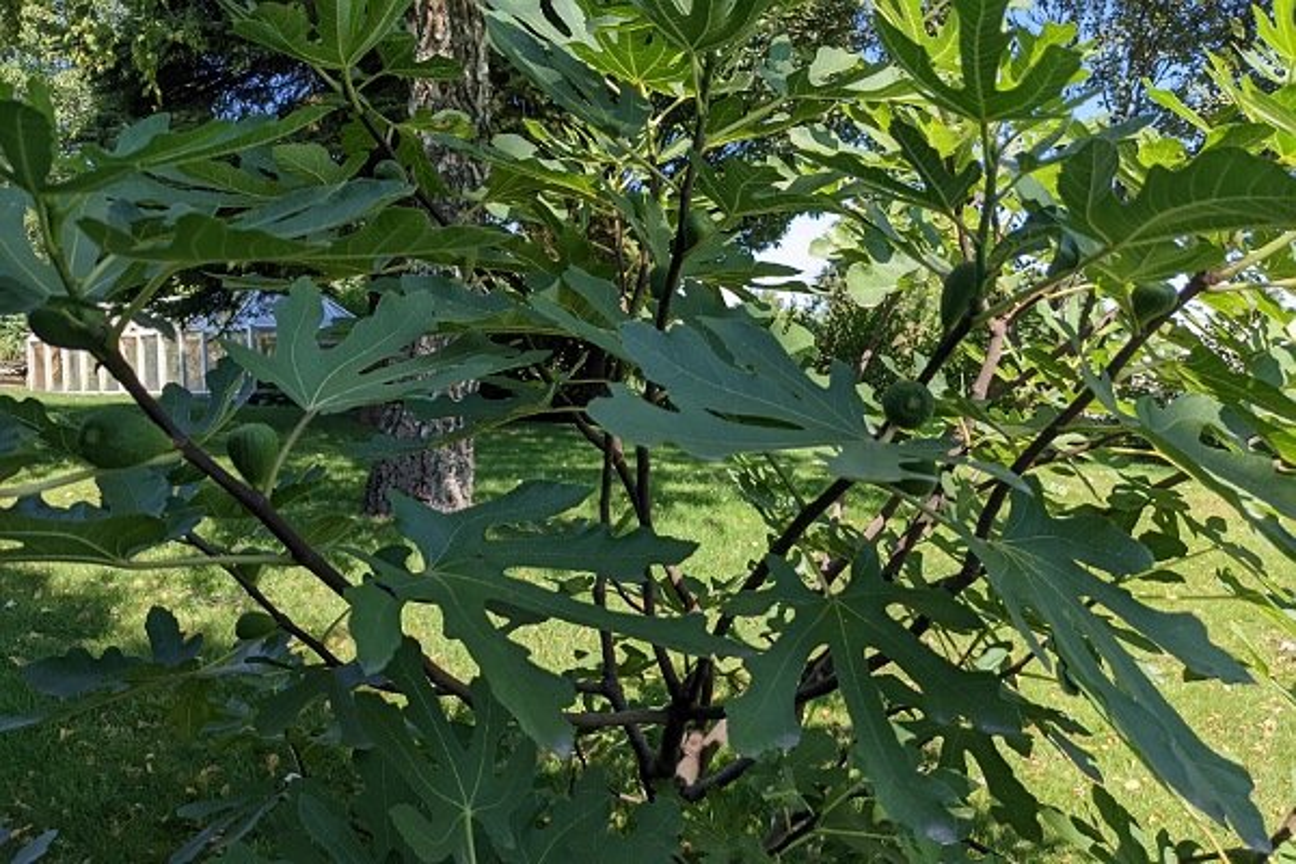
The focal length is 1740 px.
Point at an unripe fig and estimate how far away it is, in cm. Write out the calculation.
Pixel: (119, 439)
Opposite edges: (76, 437), (169, 439)
Span in the image = sqrt((169 - 76)^2 + (439 - 437)^2) = 93 px
Physical span: about 4.2 cm
Depth = focal length * physical span / span in the image = 1740 * 4.2 / 93 = 78.6 cm
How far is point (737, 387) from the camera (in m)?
0.792
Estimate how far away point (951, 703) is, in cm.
88.3
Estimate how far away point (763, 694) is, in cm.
83.5
